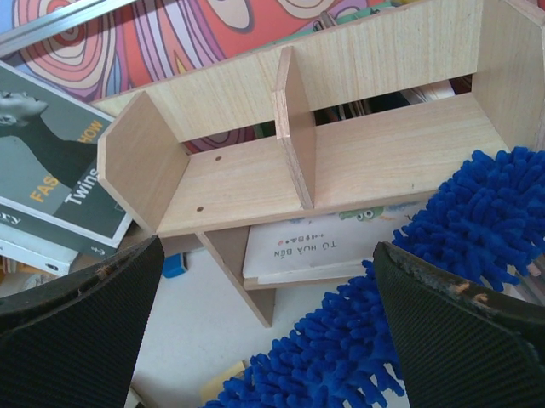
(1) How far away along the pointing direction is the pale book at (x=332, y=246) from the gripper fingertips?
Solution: 15.4 cm
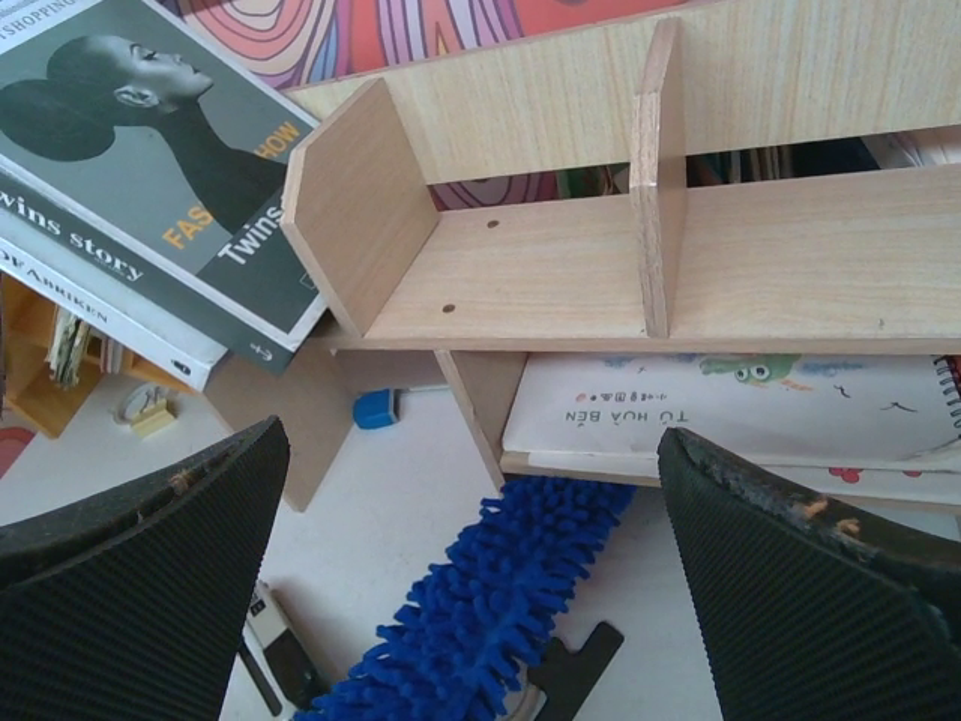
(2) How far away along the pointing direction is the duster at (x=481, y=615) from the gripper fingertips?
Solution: 2.8 cm
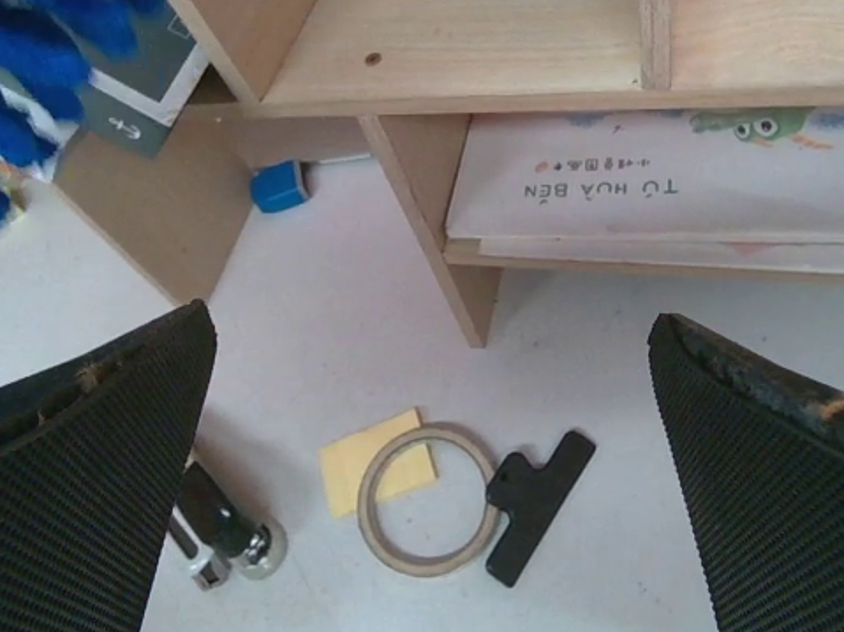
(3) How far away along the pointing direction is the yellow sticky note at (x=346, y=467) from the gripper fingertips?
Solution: 10.6 cm
